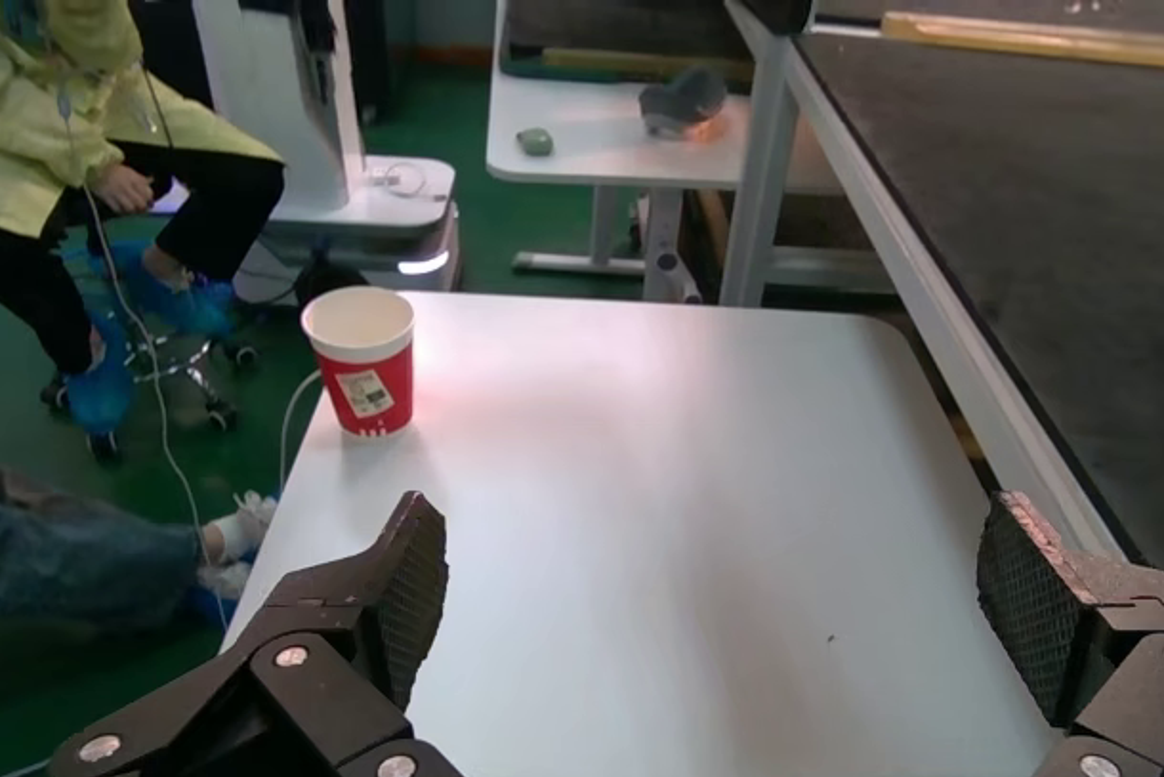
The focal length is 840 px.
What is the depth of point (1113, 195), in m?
0.643
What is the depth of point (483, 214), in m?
2.756
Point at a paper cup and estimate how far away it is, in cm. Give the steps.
Position in the image: (359, 315)
Endpoints: (357, 287), (357, 434)
Span in the image = 434 - 287 = 147 px
Real span ≈ 11.9 cm
Distance from the camera = focal length × real span / span in the image = 840 × 11.9 / 147 = 68.0 cm
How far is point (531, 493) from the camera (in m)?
0.658
